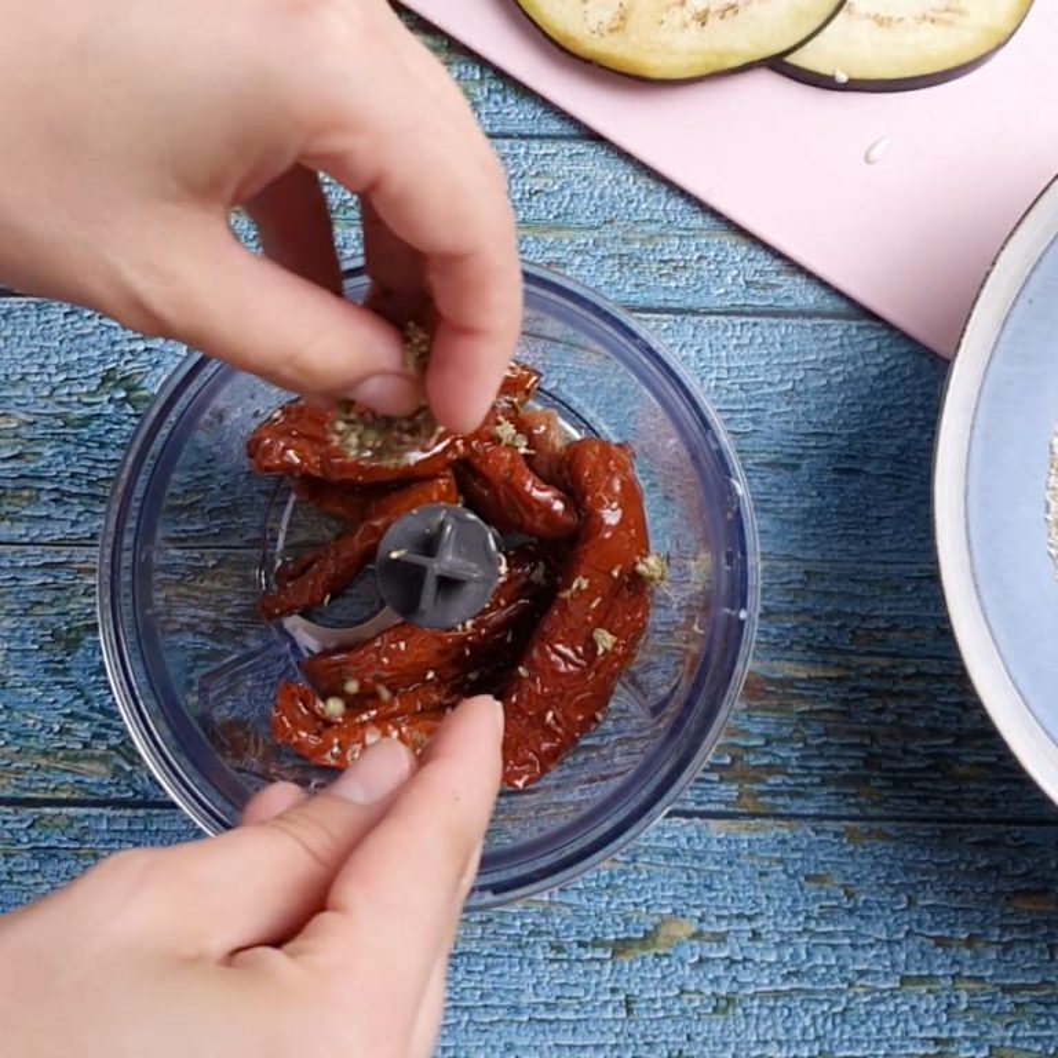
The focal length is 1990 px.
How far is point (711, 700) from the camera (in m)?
0.403
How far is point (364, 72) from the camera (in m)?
0.309
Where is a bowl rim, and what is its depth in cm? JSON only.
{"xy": [604, 834], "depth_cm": 39.6}
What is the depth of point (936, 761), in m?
0.434
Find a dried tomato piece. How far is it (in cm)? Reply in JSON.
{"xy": [583, 619], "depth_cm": 39.5}
